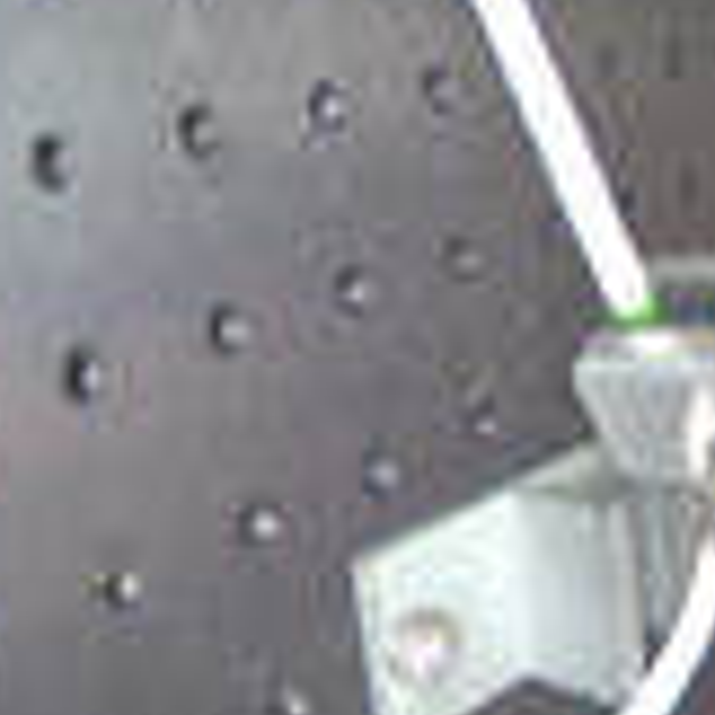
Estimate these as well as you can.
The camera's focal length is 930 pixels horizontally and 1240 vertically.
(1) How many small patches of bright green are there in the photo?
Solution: Just one
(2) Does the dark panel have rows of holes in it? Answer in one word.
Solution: Yes
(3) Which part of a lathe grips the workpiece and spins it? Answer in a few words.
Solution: The chuck
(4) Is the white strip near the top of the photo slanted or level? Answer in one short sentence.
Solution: The white strip is slanted.
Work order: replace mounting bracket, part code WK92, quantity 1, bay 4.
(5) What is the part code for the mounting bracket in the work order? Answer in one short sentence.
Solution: The part code is WK92.
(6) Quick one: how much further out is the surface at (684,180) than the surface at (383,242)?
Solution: ~5.0cm.
